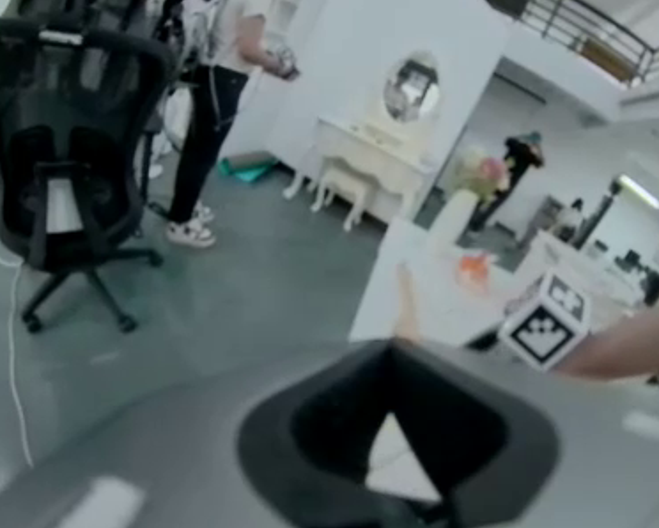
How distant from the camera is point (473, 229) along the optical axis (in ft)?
10.928

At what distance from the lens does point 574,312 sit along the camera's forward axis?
20.1 centimetres

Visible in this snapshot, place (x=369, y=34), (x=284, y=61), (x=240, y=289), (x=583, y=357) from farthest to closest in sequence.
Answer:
(x=369, y=34) > (x=240, y=289) > (x=284, y=61) > (x=583, y=357)

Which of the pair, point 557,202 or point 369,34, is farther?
point 557,202

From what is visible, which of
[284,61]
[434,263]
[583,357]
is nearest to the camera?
[583,357]

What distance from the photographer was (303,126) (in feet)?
7.634

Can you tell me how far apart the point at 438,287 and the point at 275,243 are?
4.434ft

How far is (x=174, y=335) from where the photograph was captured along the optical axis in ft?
3.555

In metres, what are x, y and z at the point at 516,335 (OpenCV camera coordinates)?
(0.187, 0.083, 0.235)

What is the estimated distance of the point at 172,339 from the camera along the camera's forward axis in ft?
3.508

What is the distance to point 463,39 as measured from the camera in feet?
4.676

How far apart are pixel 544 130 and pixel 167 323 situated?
494.4cm

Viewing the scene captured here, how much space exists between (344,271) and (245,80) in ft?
4.130

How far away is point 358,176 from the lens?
6.577ft

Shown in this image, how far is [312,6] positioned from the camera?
170.3cm

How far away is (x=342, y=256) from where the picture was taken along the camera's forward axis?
6.257 feet

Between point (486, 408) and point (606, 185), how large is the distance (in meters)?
5.429

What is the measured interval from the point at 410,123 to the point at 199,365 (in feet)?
6.961

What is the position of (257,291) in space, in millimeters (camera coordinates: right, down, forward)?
(-376, 148, 1440)

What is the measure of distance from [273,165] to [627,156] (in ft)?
17.951

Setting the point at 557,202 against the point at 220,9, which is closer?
the point at 220,9

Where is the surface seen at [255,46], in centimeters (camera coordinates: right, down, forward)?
(-35.5, -88.0, 89.8)

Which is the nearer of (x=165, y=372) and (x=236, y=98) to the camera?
(x=165, y=372)
